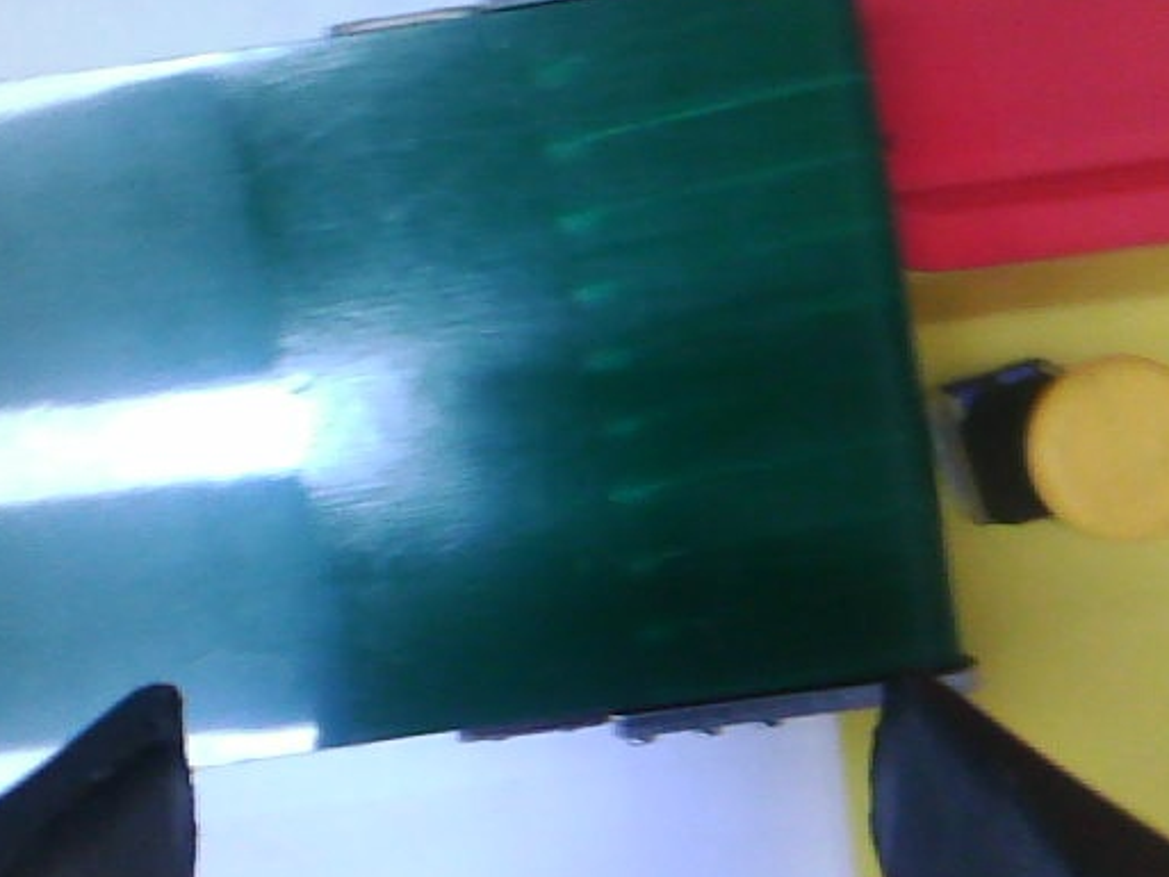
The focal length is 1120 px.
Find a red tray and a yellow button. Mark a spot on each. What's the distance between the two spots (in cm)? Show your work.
Red tray: pixel (1069, 80), depth: about 30.4 cm
Yellow button: pixel (1120, 433), depth: about 23.2 cm
Gap in the image plane: about 9.9 cm
Depth gap = 30.4 - 23.2 = 7.2 cm
Distance = sqrt(gap in the image plane^2 + depth gap^2) = sqrt(9.9^2 + 7.2^2) = 12.2 cm
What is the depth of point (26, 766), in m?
0.237
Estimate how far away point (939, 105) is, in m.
0.303
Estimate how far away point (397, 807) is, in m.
0.312
